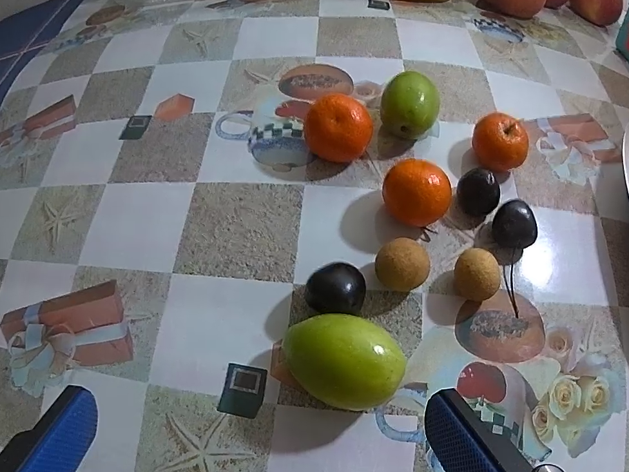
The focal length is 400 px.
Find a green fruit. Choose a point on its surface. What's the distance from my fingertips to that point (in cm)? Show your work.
Where the fingertips would meet: pixel (256, 376), depth ≈ 13.1 cm
Green fruit: pixel (345, 361), depth ≈ 15.0 cm
Forward = object depth - fingertip depth = 15.0 - 13.1 = 1.9 cm
Right of the fingertips ≈ 3.5 cm
Down from the fingertips ≈ 0.0 cm
Straight-line distance = √(forward² + right² + down²) = √(1.9² + 3.5² + 0.0²) = 4.0 cm
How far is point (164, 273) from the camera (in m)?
0.218
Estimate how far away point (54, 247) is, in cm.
24.0
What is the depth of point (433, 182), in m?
0.179
